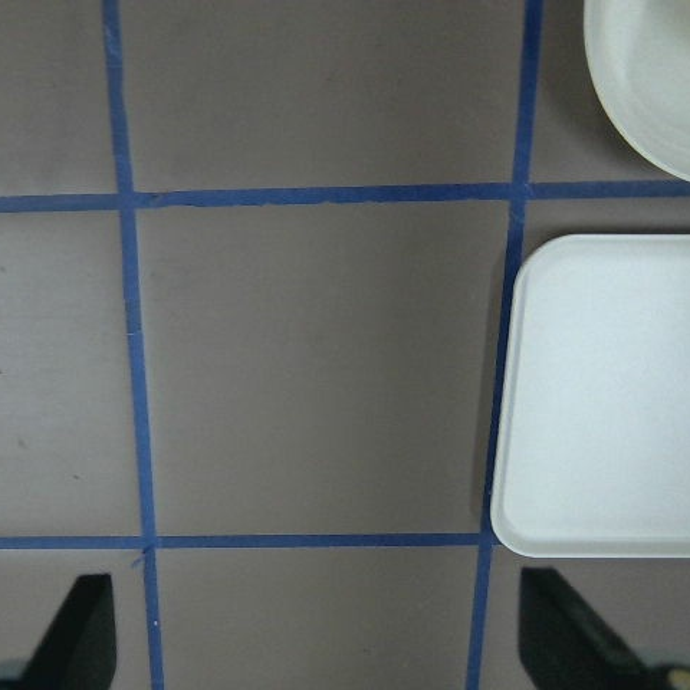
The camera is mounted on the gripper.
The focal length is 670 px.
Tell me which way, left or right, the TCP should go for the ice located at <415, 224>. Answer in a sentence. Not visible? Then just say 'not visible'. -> not visible
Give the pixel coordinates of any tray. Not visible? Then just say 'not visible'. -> <620, 388>
